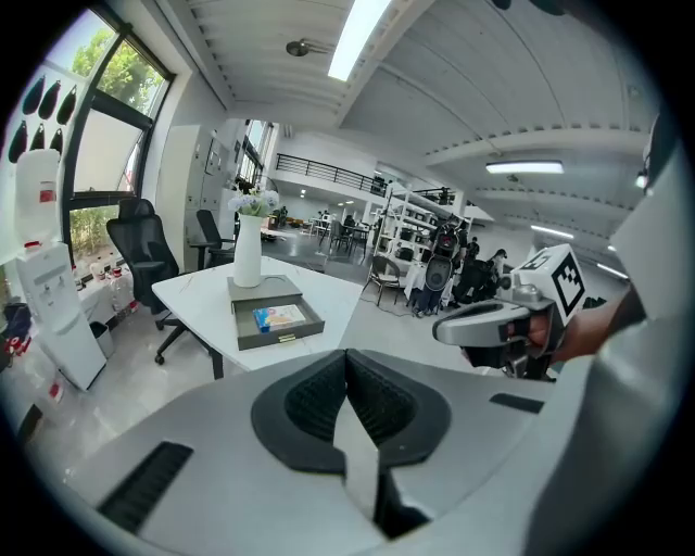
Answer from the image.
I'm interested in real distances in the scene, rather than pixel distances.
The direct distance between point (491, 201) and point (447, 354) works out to 453.4 centimeters.
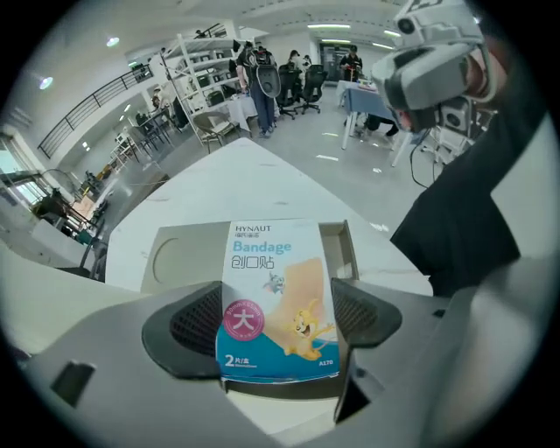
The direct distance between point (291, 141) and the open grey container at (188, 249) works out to 214.7 centimeters.
